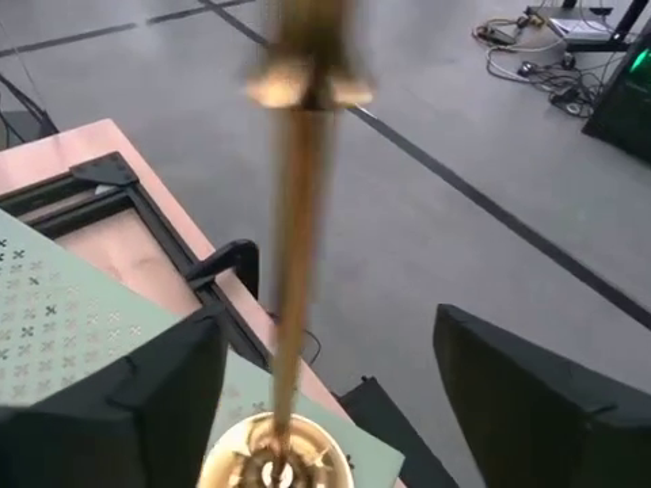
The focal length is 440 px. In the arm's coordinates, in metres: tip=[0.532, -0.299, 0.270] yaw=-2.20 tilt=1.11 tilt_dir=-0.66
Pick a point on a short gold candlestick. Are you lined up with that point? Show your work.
Short gold candlestick: at (269, 466)
Going straight down, the gripper lands at: (300, 462)
Offset right in the image: about -0.014 m
Offset up in the image: about -0.001 m
Image right, in the arm's axes = (cos(yaw), sin(yaw)) = (cos(-2.20), sin(-2.20)) = (-0.589, -0.808)
Image up, in the arm's axes = (-sin(yaw), cos(yaw)) = (0.808, -0.589)
Move = offset right * image right + offset up * image up = -0.014 * (-0.589, -0.808) + (-0.001) * (0.808, -0.589) = (0.007, 0.012) m
Goal = tip + move = (0.532, -0.299) + (0.007, 0.012) = (0.539, -0.287) m
Length of the move = sqrt(0.007^2 + 0.012^2) = 0.014 m
Lined up (within 0.02 m)? 0.014 < 0.02, so yes
